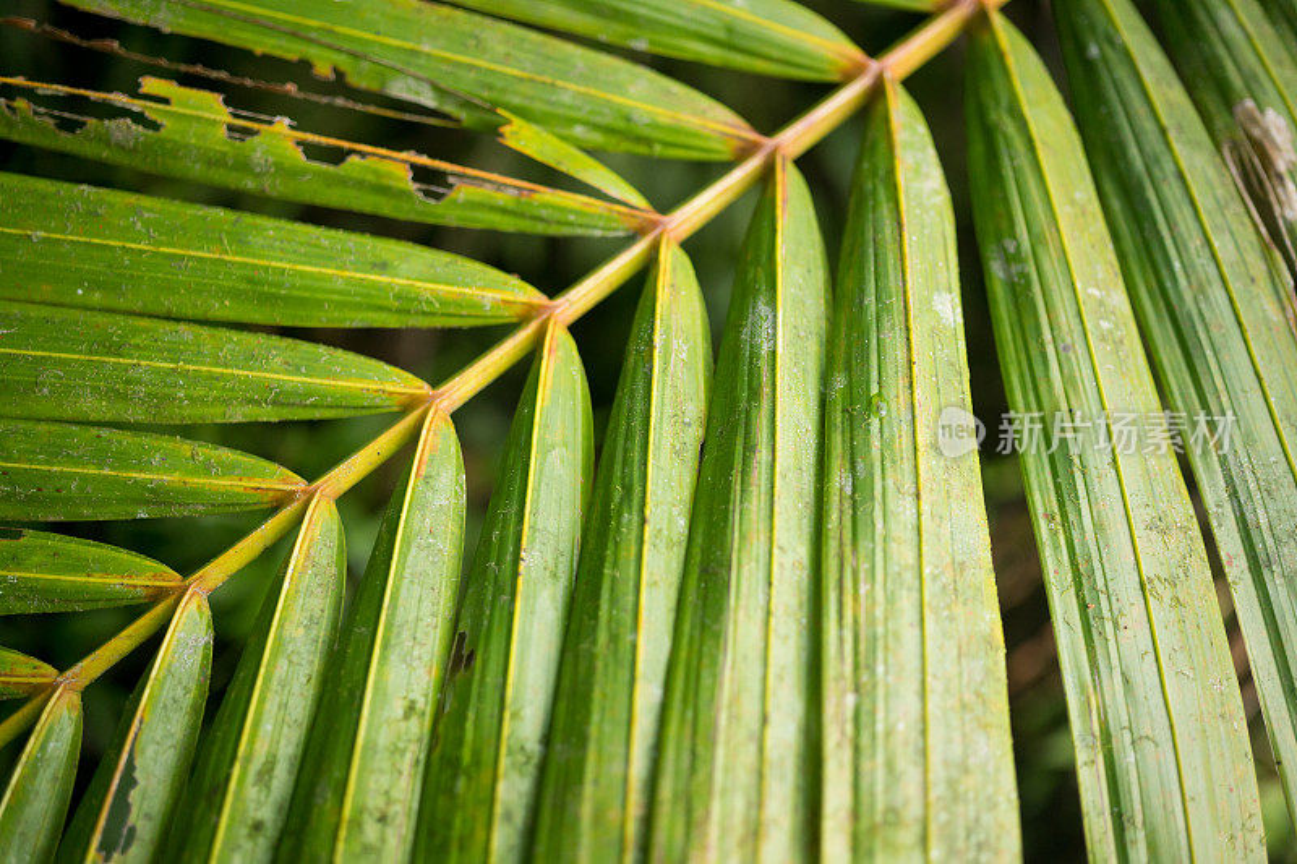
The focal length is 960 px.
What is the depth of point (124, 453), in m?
0.274
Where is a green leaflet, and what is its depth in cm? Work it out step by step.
Pixel: (1103, 495)
Edge pixels: (993, 15), (1187, 858)
Span in the image = sqrt((1187 - 993)^2 + (858 - 15)^2) = 865 px
Actual span: about 24.0 cm
Depth = focal length * actual span / span in the image = 960 * 24.0 / 865 = 26.6 cm
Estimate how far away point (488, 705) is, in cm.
24.5
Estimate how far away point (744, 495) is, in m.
0.257
